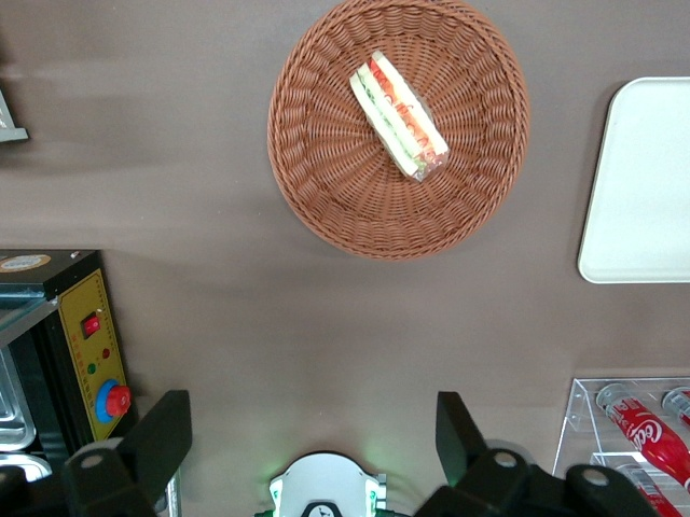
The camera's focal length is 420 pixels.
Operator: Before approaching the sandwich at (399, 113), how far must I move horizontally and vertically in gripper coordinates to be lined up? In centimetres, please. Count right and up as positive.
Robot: [+6.7, +16.0]
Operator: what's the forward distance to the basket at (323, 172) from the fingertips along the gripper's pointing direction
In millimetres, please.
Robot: 386
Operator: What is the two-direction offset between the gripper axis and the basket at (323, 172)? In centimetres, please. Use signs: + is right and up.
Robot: [-1.6, +10.5]
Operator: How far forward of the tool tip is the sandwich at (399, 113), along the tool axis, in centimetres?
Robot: 29.4
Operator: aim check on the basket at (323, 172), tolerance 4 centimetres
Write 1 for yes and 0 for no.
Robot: 0
